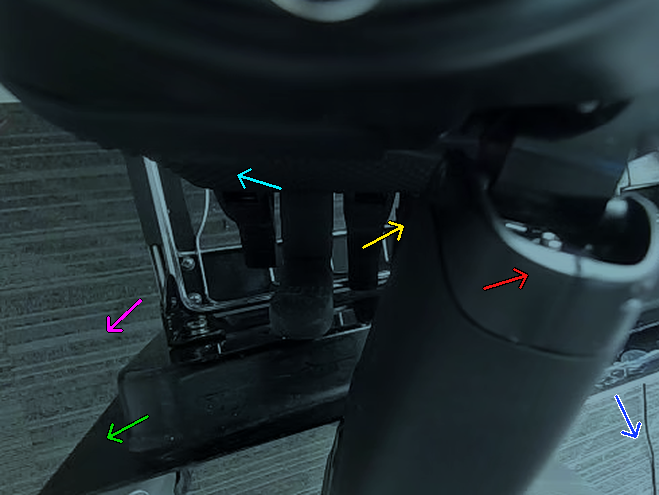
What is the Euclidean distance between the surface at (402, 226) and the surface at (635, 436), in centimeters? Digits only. 117.3
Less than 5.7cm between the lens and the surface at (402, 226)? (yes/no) No.
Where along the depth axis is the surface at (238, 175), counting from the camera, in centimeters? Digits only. 8.5
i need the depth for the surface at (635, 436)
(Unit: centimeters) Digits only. 89.5
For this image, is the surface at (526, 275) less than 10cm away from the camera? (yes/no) Yes.
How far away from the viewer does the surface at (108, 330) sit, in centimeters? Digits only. 61.0
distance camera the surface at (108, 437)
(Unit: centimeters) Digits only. 11.4
